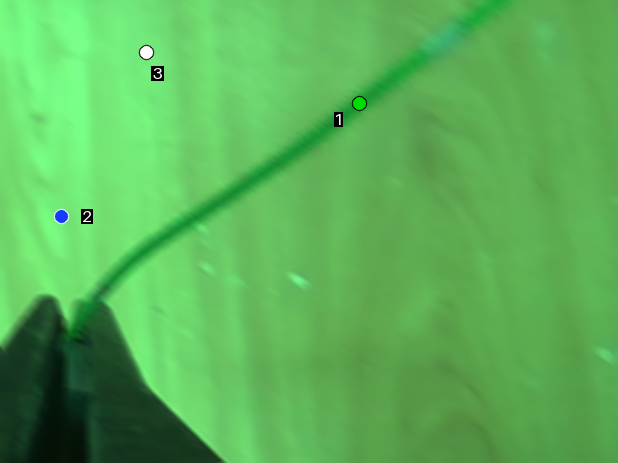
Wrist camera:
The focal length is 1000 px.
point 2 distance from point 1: 7.8cm
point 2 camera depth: 24.3cm
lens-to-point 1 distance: 23.2cm
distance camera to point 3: 23.8cm
